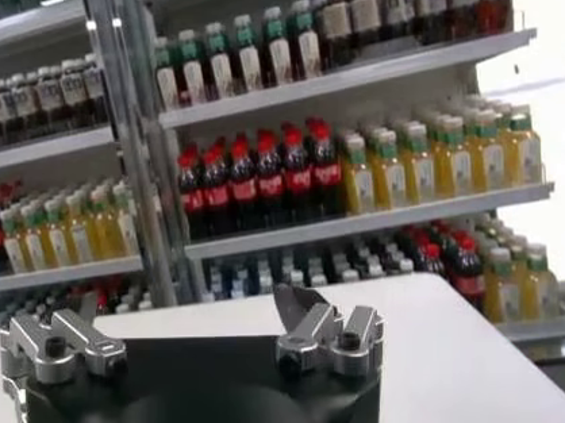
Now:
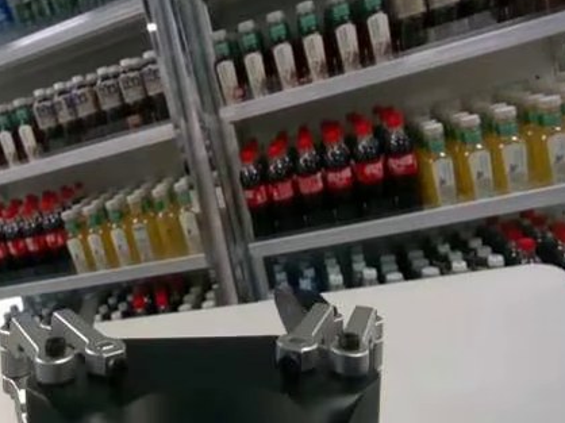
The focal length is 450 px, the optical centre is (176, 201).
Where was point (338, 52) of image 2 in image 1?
[272, 66]
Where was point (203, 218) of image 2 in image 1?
[141, 220]
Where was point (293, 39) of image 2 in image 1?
[232, 51]
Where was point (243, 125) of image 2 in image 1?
[183, 130]
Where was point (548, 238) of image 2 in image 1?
[451, 245]
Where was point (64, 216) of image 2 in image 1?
[2, 216]
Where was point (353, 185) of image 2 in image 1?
[283, 193]
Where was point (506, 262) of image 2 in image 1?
[414, 267]
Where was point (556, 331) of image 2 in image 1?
[428, 334]
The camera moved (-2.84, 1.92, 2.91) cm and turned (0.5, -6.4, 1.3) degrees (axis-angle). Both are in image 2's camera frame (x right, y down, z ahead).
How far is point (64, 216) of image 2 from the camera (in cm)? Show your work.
Match in image 1: (2, 216)
Lens distortion: small
With the camera's turn undone = (2, 216) rotated by (-0.5, 6.4, -1.3) degrees = (58, 223)
Disparity in y = 223 - 216 = 7 px, too small to triangulate
Depth by eye ≈ 132.8 cm
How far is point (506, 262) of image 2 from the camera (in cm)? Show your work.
Match in image 1: (414, 267)
Lens distortion: small
With the camera's turn undone = (414, 267) rotated by (-0.5, 6.4, -1.3) degrees = (485, 269)
Disparity in x = 485 - 506 = -21 px
Pixels from centre = 485 - 176 = 309 px
Depth = (focal length * move right - pixels from centre * move ahead) / disparity = (450 * (-2.84) - 309 * 2.91) / (-21) = (-1278 - 899.19) / (-21) = -2177.19 / (-21) = 103.7 cm
